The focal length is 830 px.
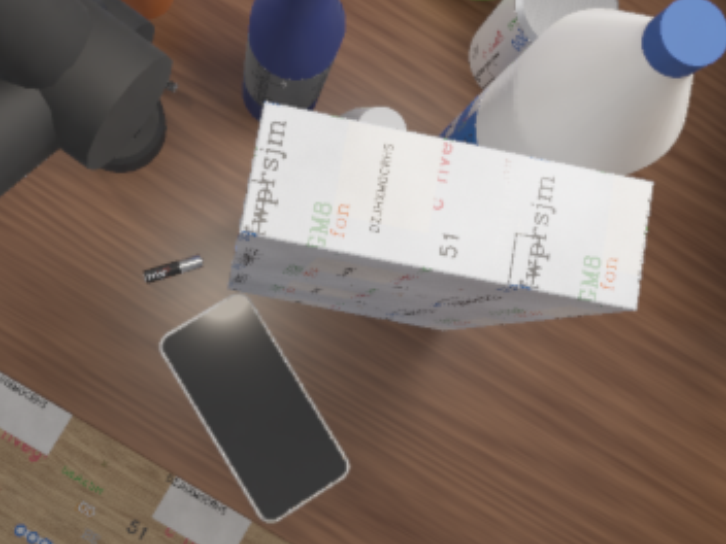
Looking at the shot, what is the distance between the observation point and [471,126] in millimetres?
514

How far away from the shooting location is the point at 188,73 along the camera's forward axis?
63.3 centimetres

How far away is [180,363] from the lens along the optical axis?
602mm

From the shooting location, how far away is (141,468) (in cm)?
143.9

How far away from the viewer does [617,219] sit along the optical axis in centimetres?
36.2

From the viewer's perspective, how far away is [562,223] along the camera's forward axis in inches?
14.06

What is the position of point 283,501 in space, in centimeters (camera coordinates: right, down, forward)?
(-5.9, 16.9, 60.5)

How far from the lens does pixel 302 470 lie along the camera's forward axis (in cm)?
61.0

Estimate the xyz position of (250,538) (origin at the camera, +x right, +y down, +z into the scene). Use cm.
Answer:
(-20.1, 47.5, 146.2)

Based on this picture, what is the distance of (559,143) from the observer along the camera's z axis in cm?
42.3

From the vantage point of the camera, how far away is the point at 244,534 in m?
1.461
